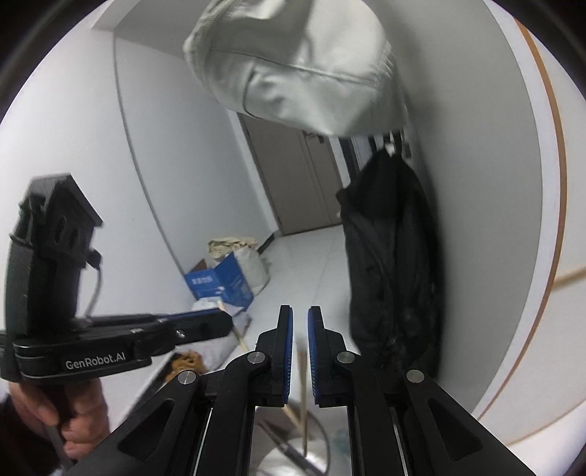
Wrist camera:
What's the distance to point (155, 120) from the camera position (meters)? 1.129 meters
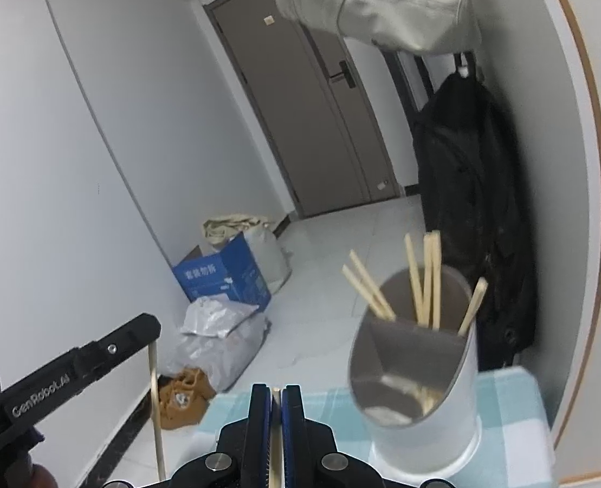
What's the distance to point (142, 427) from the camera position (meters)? 1.025 meters
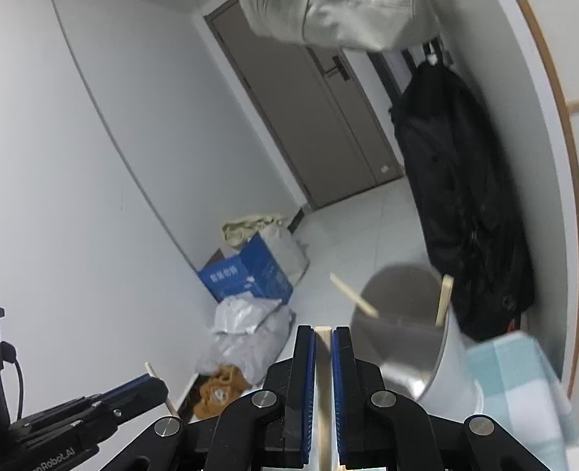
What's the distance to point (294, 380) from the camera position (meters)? 0.085 meters
